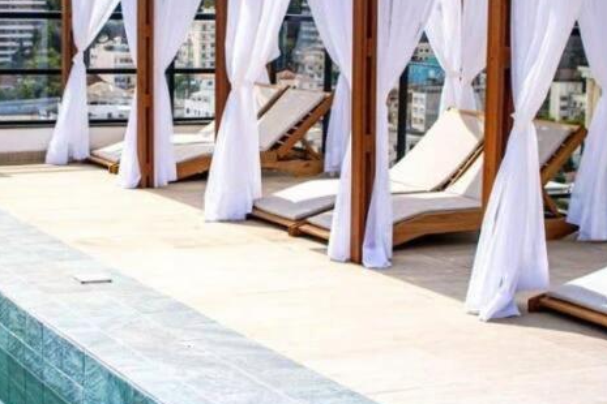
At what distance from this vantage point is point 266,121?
43.6 ft

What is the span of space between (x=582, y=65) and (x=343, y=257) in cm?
311

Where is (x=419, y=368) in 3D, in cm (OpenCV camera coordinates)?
(52, 75, 675)

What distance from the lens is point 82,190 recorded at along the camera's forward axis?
12607mm

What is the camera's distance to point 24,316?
21.4 ft

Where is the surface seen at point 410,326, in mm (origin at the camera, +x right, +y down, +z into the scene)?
(538, 629, 7596)

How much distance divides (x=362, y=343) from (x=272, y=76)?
808 cm

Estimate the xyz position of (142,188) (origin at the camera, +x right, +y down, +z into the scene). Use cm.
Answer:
(-138, -12, 1281)

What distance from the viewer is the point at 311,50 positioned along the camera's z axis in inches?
596

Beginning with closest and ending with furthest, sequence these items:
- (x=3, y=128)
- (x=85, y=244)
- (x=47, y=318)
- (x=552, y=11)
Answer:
(x=47, y=318) → (x=552, y=11) → (x=85, y=244) → (x=3, y=128)

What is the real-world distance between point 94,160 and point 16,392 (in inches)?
323

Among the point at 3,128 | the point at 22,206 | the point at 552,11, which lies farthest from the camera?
the point at 3,128

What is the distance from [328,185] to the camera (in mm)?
11075

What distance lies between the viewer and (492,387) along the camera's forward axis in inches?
255

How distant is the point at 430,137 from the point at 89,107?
5.10 metres

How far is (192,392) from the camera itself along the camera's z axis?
5.28 meters

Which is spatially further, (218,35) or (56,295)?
(218,35)

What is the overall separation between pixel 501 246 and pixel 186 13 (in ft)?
19.3

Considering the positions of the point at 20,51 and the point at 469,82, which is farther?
the point at 20,51

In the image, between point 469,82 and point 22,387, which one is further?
point 469,82

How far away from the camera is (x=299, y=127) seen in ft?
42.7

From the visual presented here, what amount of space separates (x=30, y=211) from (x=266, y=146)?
8.13ft

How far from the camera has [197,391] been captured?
5.30m
